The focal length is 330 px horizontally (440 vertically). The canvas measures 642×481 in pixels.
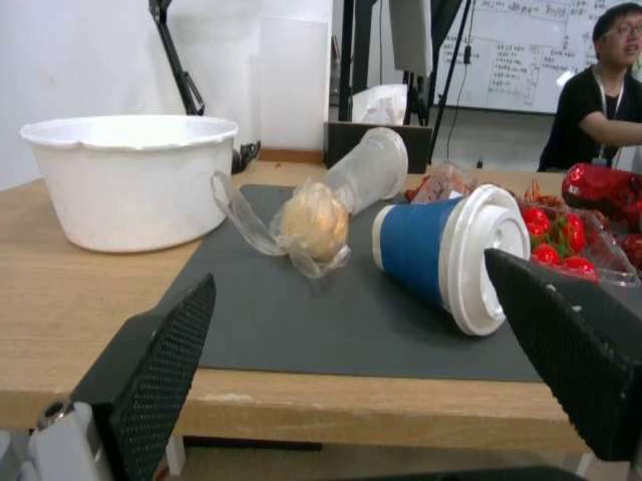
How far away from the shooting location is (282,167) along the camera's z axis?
722 mm

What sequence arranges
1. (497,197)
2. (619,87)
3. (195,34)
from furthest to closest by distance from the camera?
1. (619,87)
2. (195,34)
3. (497,197)

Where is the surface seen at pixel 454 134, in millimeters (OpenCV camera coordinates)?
(1126, -694, 2716)

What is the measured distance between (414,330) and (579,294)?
0.604 feet

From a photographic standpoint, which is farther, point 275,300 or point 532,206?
point 532,206

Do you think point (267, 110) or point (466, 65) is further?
point (466, 65)

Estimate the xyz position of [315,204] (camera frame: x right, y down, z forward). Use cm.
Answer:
(-0.4, -3.1, 33.1)

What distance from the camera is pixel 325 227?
32.7 cm

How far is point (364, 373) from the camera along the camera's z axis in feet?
0.72

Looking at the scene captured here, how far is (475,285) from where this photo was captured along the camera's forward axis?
228mm

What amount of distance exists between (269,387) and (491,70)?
2.75m

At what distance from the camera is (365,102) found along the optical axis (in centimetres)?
73.8

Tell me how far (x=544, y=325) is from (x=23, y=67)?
3.415ft

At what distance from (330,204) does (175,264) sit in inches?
6.59

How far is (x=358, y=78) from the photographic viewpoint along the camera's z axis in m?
0.89

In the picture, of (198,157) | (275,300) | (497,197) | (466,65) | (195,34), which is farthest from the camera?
(466,65)

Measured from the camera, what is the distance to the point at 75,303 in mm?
277

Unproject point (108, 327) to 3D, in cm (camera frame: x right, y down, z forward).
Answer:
(-16.5, 4.8, 25.5)

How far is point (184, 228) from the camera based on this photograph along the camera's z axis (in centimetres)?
36.3

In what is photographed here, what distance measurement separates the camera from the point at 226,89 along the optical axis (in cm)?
76.6

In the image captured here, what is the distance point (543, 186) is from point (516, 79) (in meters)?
2.14

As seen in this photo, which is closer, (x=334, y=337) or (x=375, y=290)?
(x=334, y=337)

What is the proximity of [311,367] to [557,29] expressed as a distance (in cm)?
298.7
